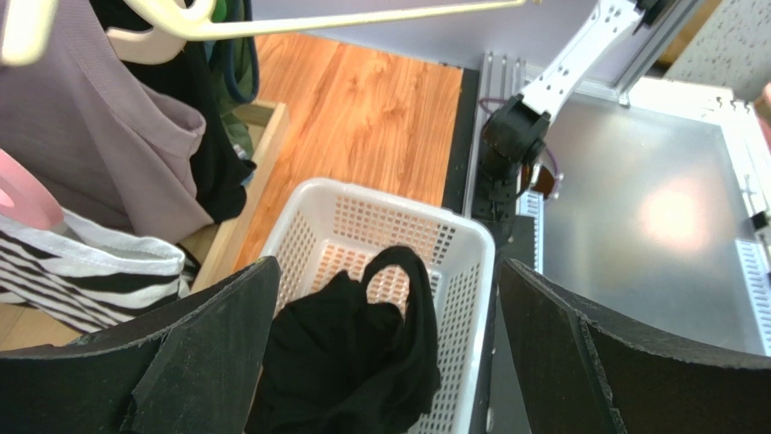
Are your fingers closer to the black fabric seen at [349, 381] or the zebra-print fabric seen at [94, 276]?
The zebra-print fabric.
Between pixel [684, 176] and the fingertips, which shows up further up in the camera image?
Pixel [684, 176].
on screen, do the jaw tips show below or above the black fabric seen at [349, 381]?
Above.
